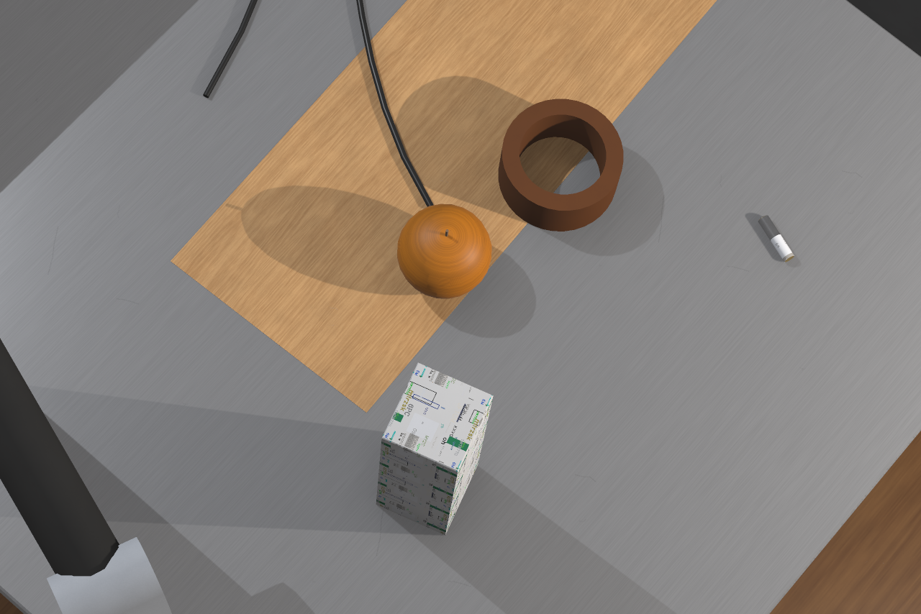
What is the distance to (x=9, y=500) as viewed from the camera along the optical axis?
77.92 inches

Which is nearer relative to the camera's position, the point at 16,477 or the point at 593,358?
the point at 16,477

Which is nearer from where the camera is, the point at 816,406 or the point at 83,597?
the point at 83,597

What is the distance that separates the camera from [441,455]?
5.946 ft

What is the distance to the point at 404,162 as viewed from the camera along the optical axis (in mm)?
2099

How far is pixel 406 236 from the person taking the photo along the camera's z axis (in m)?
2.015

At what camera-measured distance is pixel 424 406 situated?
182.5 centimetres

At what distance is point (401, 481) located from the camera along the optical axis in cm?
189.8

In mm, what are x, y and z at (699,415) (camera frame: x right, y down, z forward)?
(205, 93, 2039)

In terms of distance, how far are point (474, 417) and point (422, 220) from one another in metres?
0.250

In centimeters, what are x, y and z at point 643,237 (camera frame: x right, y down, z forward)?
(16.2, -6.1, 209.3)

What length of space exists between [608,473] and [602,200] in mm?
238

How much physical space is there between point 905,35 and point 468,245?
836 mm

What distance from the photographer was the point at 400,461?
184.9 cm

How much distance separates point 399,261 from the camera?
6.646 ft

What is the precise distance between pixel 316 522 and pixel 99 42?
48.6 cm

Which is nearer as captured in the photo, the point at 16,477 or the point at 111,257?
the point at 16,477
